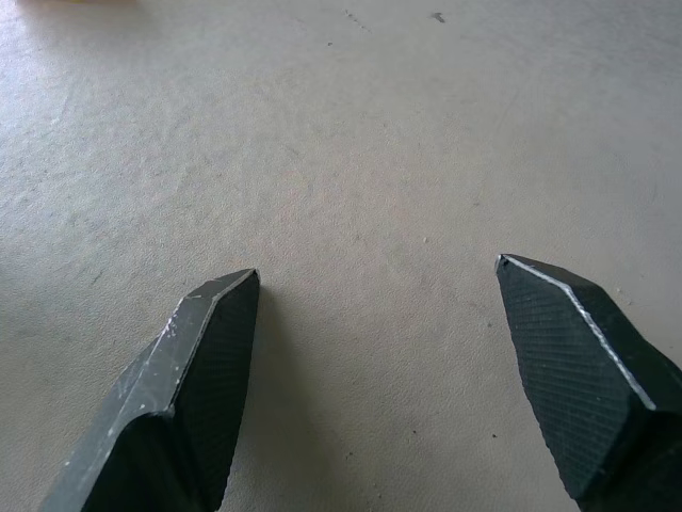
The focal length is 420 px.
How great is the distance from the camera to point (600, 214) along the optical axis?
0.125 metres

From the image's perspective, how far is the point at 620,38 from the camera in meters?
0.188

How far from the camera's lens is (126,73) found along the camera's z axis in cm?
14.8

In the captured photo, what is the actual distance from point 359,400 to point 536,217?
78mm

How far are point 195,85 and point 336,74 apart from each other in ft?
0.169

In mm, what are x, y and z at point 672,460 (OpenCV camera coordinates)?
(45, 28, 57)

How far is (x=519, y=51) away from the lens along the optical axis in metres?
0.177

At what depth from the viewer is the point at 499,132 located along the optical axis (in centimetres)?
14.5

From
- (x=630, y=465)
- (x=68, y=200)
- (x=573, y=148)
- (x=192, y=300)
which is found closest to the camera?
(x=630, y=465)

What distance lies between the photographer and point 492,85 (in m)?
0.161

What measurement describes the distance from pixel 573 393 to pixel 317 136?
0.103m

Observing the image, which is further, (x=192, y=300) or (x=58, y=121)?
(x=58, y=121)

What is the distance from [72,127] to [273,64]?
0.239ft

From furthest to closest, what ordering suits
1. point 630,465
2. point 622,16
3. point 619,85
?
point 622,16 → point 619,85 → point 630,465

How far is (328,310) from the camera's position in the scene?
0.101 m

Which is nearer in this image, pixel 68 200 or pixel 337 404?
pixel 337 404

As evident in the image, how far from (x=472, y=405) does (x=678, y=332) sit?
0.184 feet

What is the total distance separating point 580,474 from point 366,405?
4.0 cm

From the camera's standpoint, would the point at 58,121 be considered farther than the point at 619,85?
No

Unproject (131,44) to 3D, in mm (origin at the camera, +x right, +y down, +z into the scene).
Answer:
(-81, -83, 159)

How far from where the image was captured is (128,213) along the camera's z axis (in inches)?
4.39

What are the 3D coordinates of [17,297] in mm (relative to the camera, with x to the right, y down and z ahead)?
(-75, 9, 95)

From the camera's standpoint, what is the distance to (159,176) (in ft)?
0.394
